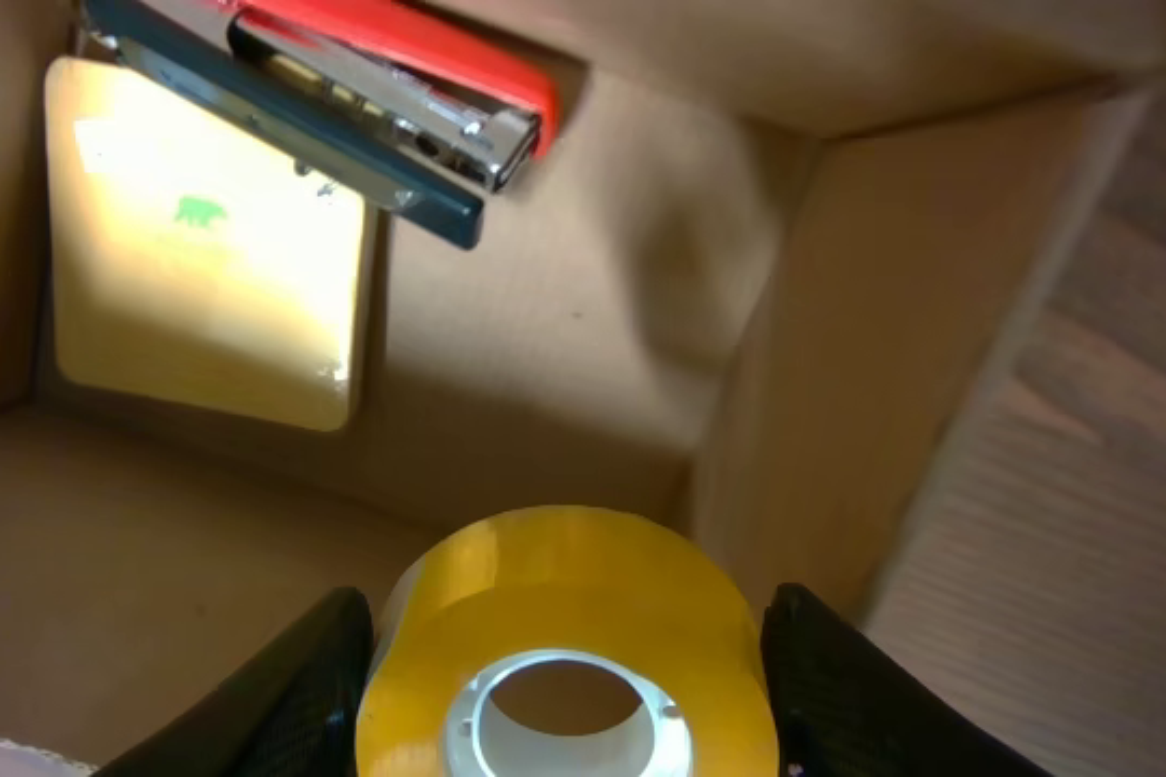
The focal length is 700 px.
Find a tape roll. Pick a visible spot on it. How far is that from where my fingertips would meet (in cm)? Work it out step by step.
Where the fingertips would meet: at (555, 642), depth ~ 9.5 cm
Tape roll: at (560, 585), depth ~ 7.7 cm
Ahead = object depth - fingertip depth = 7.7 - 9.5 = -1.8 cm
Right of the fingertips ~ 0.1 cm
Down from the fingertips ~ -1.3 cm
Distance = sqrt(ahead**2 + right**2 + down**2) = sqrt((-1.8)**2 + 0.1**2 + (-1.3)**2) = 2.2 cm
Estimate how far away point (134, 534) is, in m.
0.156
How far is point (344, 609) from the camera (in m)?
0.085
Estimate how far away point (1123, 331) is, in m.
0.174
